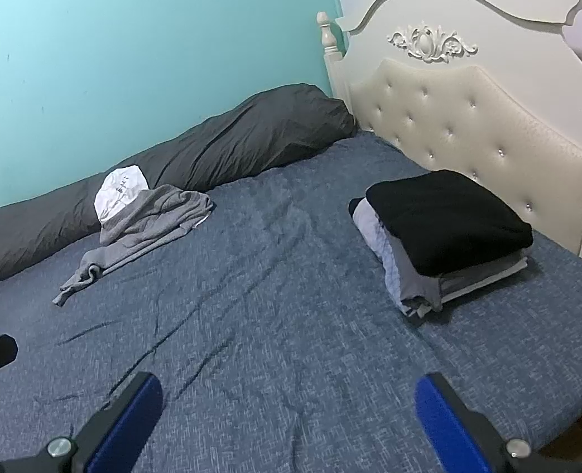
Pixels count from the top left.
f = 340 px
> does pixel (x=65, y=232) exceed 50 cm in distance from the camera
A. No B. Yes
B
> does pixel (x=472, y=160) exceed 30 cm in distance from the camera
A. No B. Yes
B
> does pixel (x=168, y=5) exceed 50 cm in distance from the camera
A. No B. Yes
B
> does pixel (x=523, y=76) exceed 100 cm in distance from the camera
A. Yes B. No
B
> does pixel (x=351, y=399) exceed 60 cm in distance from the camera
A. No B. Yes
A
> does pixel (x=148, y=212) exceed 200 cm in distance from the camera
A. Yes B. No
B
